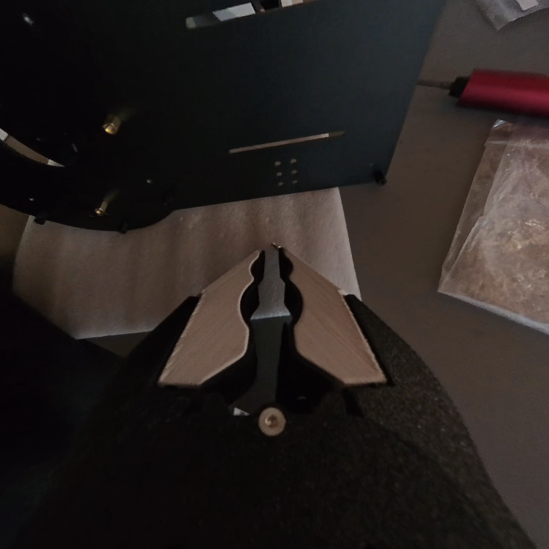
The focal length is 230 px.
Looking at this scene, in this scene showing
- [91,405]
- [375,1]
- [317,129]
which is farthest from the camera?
[91,405]

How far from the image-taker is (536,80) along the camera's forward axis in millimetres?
137

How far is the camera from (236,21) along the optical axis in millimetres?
92

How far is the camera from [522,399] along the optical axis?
113mm

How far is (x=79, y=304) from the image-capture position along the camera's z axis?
0.18 m

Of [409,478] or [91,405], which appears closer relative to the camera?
[409,478]

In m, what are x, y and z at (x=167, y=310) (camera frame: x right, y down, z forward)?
(-0.077, 0.026, 0.166)

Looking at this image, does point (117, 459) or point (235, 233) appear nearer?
point (117, 459)

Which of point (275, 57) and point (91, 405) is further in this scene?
point (91, 405)

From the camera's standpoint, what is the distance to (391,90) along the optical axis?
115mm

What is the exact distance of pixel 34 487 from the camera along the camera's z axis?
138 mm

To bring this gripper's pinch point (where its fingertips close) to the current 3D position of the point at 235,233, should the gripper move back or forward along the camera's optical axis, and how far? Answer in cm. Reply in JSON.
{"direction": "forward", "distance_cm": 1.9}

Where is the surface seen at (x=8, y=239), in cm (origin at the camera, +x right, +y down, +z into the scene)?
(-26.7, -3.5, 23.2)

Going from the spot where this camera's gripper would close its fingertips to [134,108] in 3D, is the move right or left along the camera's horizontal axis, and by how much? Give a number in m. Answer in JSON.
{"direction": "left", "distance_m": 0.070}

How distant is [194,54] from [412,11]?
90 mm

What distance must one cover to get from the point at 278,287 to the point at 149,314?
0.320ft

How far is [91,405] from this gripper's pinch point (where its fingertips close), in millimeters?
164

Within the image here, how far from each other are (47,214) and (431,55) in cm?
32.1

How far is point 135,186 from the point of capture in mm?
159

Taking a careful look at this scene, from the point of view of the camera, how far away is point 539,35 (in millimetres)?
164

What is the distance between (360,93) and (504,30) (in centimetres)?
16.7

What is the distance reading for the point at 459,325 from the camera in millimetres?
127

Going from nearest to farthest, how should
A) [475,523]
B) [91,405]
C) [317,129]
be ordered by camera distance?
[475,523] < [317,129] < [91,405]

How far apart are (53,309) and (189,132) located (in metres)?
0.18

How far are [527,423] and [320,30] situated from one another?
0.658ft

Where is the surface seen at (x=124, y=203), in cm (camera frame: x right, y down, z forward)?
(-11.1, -5.3, 17.0)

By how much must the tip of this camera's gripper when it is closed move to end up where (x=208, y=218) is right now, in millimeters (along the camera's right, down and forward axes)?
(-51, -29, 27)
